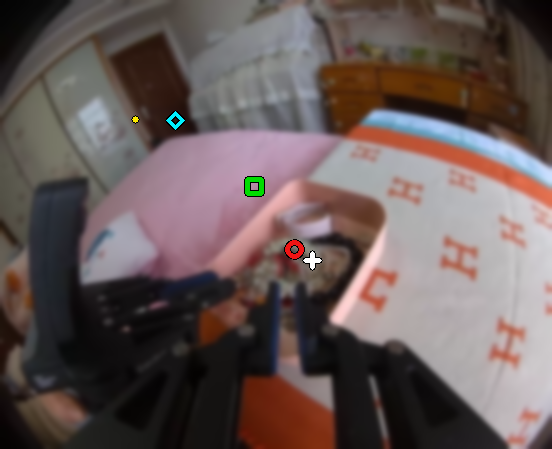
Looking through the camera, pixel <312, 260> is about 209 mm away.
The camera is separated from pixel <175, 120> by 2468 mm.
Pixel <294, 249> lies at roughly 212 mm from the camera.
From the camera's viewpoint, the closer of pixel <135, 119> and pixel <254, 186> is pixel <254, 186>.
